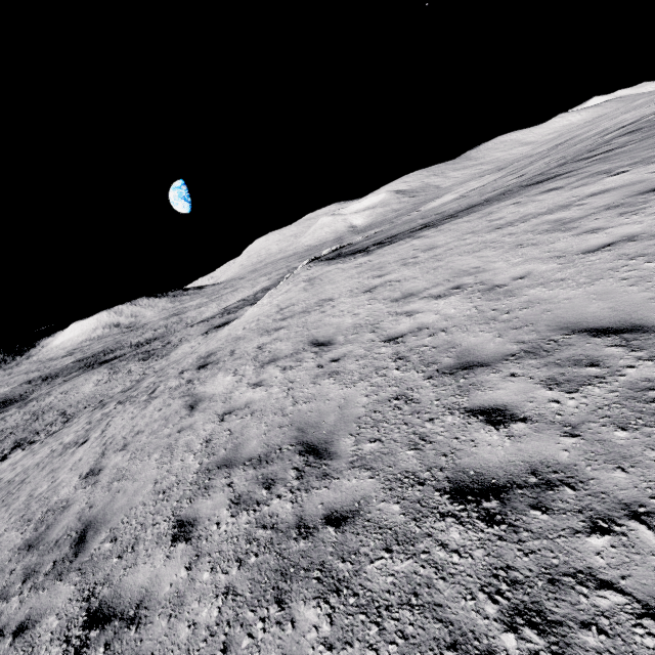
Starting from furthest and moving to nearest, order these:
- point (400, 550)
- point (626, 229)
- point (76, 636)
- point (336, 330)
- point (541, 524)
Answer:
point (336, 330)
point (626, 229)
point (76, 636)
point (400, 550)
point (541, 524)

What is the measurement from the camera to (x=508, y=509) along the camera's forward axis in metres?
2.64

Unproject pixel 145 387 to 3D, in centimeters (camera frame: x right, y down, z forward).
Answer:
(-1103, 364, 1989)

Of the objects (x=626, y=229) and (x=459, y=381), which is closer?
(x=459, y=381)

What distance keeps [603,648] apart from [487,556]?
2.35 feet

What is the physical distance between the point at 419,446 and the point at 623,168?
440 inches

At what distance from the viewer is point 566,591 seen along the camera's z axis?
201 centimetres

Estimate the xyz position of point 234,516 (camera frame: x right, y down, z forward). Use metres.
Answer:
(-1.14, 2.32, 4.03)

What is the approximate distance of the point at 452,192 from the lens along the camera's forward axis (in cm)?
3191

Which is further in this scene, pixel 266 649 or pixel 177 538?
pixel 177 538

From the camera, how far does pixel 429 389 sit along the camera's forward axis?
4656mm

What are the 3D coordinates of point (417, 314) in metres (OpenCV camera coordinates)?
(2.00, -0.29, 7.32)

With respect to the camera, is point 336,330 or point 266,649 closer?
point 266,649

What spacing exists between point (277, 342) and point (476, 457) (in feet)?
26.4

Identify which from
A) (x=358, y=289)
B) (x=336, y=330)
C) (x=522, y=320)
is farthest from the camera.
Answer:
(x=358, y=289)

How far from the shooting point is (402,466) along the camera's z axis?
3580 mm

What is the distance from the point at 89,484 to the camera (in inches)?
292

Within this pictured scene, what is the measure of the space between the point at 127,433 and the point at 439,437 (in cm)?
995

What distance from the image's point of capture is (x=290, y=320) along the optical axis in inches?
490

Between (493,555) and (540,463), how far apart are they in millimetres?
951

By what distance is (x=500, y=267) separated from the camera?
7.47 metres

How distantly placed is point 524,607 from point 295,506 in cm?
235

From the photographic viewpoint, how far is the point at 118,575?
399 cm
